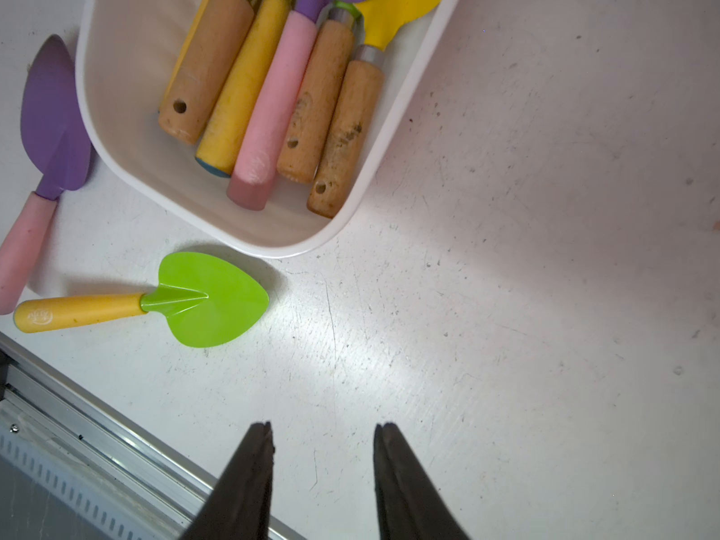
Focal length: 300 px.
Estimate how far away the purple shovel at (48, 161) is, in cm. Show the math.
Real span ≈ 19.8 cm
Edges: (12, 311), (72, 63)
Span in pixels = √((72 − 12)² + (311 − 63)²) = 255 px
Distance from the camera = focal length × real span ÷ span in pixels = 300 × 19.8 ÷ 255 = 23.3 cm
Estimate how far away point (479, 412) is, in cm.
20.6
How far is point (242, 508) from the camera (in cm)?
7.3
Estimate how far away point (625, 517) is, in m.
0.195
